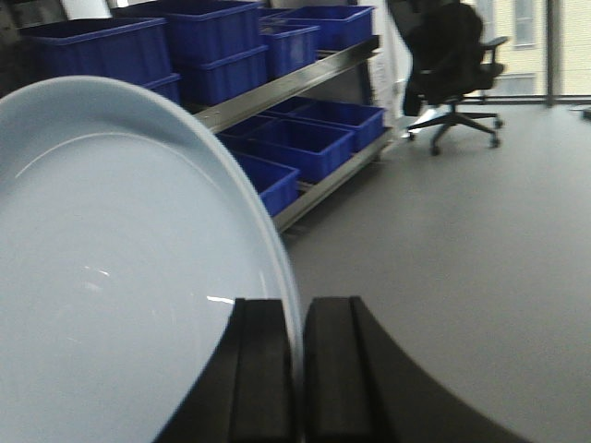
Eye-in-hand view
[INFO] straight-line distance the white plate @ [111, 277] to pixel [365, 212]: 219 centimetres
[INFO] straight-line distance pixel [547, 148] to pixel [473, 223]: 94 centimetres
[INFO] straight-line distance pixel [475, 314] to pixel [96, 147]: 157 centimetres
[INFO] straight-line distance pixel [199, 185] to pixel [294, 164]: 218 centimetres
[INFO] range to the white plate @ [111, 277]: 20 centimetres
